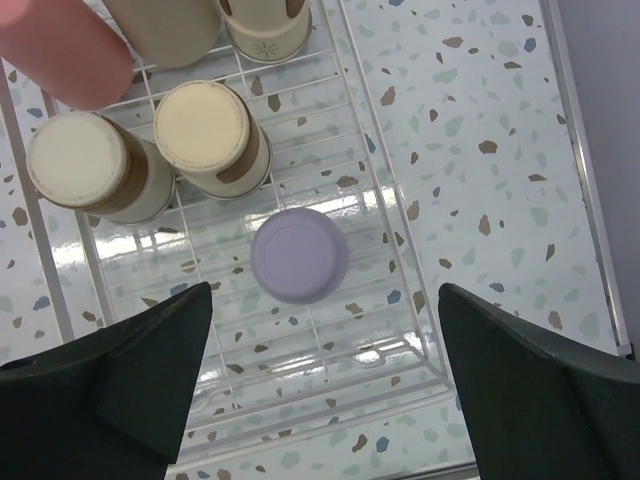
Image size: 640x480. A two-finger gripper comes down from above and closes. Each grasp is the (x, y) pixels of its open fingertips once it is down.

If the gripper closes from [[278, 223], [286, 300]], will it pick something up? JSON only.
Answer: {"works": false, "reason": "finger_hits_object"}

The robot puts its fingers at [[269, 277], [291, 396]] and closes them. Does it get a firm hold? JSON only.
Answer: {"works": false, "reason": "finger_hits_object"}

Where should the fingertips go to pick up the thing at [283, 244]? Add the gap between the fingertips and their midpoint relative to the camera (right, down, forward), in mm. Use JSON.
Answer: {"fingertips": [[288, 317], [311, 196]], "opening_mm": 83, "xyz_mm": [-19, 7, 266]}

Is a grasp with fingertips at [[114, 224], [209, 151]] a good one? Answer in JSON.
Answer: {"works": false, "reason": "finger_hits_object"}

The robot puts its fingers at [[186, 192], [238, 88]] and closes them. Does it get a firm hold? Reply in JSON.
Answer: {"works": true}

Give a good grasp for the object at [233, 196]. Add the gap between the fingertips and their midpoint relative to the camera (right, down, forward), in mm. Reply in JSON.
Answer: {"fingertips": [[170, 182], [262, 105]], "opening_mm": 88, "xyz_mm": [-82, -76, 291]}

